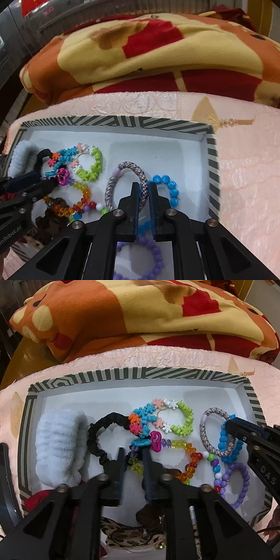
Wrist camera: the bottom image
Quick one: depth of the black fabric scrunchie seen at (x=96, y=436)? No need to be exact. About 6 in.
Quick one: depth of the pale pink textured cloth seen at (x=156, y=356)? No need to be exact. About 6 in.
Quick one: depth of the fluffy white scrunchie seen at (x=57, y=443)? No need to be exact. About 4 in.
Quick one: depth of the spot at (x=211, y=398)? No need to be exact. About 7 in.
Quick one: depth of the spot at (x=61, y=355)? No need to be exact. About 6 in.
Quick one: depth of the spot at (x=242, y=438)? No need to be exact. About 5 in.
